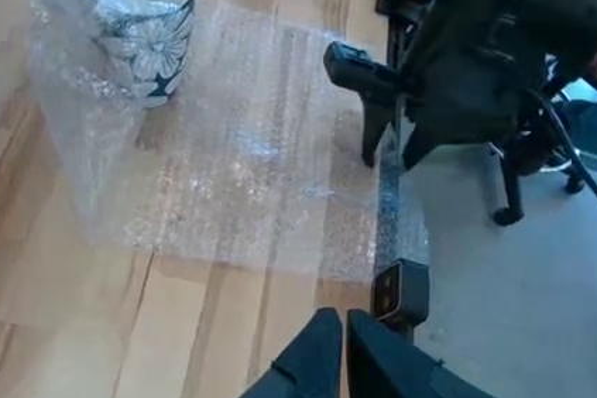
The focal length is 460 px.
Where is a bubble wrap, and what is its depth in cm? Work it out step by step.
Position in the image: (220, 178)
Opposite edges: (41, 106), (359, 150)
Size in pixels = √((359 − 41)² + (150 − 106)²) = 321 px
True size ≈ 28.8 cm
Depth = focal length × true size ÷ size in pixels = 460 × 28.8 ÷ 321 = 41.3 cm
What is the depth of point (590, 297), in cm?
150.6
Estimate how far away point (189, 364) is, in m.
0.336
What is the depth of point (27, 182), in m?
0.353
